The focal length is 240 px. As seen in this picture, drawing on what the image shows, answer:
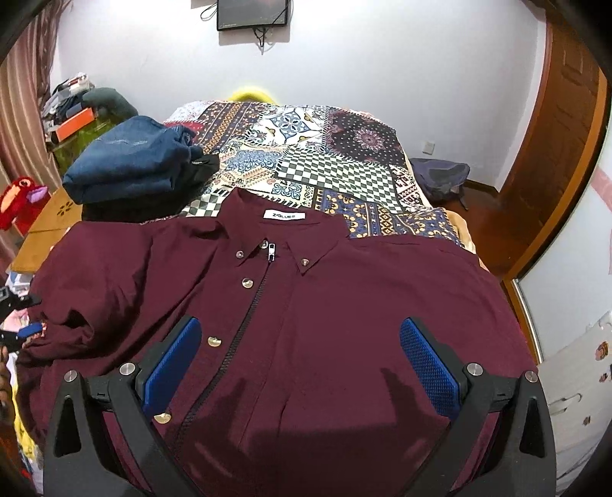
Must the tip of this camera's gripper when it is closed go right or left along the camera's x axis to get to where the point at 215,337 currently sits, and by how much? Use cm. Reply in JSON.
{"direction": "left", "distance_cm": 8.1}

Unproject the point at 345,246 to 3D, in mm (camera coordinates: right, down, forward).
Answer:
(65, -9, 318)

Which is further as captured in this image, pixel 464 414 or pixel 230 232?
pixel 230 232

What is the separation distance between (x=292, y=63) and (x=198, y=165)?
46.76 inches

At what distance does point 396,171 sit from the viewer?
0.57 meters

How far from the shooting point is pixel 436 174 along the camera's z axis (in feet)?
4.13

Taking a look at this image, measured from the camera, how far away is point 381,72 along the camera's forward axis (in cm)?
105.9

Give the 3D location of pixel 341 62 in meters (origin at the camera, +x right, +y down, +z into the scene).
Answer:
(0.254, -1.127, 1.040)

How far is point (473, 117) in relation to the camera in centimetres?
115.7

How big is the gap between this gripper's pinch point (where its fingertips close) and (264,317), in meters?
0.12

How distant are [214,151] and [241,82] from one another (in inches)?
40.60

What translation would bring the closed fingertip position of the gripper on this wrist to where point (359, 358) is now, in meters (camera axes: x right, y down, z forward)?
(0.052, 0.055, 0.057)

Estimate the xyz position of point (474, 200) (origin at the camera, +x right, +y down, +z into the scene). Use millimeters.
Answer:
(1416, -420, 1471)

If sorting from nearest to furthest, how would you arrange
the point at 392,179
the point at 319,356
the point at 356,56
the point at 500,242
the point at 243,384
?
the point at 243,384
the point at 319,356
the point at 392,179
the point at 356,56
the point at 500,242

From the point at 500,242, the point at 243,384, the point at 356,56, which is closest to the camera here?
the point at 243,384

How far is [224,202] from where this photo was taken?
327 millimetres

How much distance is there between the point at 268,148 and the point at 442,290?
50.5cm

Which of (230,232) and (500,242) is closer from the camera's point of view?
(230,232)

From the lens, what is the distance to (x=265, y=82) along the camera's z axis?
1153mm

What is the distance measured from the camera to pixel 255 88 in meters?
1.18

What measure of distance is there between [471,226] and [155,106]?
231.9 centimetres

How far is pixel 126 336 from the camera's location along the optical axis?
0.18m

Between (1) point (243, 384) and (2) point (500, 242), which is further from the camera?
(2) point (500, 242)

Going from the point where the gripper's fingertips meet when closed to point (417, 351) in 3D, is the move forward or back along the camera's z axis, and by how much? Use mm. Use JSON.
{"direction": "back", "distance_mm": 40}

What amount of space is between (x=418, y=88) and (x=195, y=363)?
5.615 ft

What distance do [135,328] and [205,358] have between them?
0.277ft

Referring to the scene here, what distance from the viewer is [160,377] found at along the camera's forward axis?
66 millimetres
